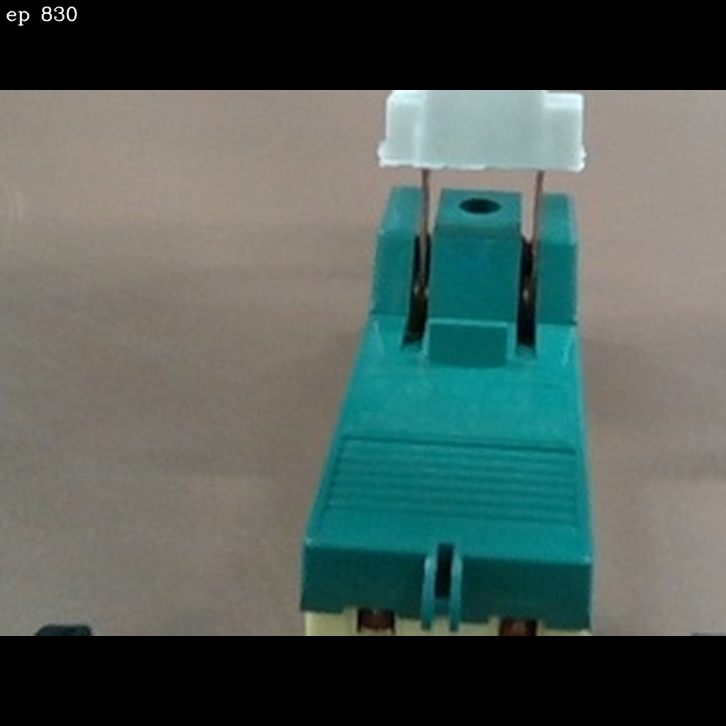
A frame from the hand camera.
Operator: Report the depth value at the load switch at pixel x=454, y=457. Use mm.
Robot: Close to 168 mm.
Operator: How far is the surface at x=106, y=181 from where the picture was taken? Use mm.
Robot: The surface at x=106, y=181 sits about 367 mm away.
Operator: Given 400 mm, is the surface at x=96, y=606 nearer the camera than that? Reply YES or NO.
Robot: YES
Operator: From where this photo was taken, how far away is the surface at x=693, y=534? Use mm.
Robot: Roughly 194 mm from the viewpoint.
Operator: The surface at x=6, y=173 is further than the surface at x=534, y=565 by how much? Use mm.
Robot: The surface at x=6, y=173 sits 228 mm further back.
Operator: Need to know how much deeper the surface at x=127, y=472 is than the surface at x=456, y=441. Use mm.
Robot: 45 mm, approximately.
